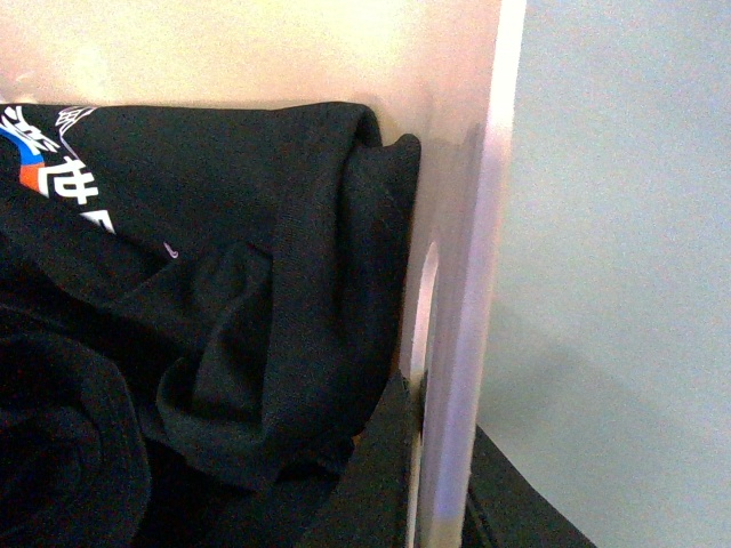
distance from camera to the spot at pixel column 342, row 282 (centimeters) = 14.0
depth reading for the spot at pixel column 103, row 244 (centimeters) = 22.1
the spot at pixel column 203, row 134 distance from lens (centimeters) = 18.0
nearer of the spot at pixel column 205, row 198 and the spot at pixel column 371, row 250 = spot at pixel column 371, row 250
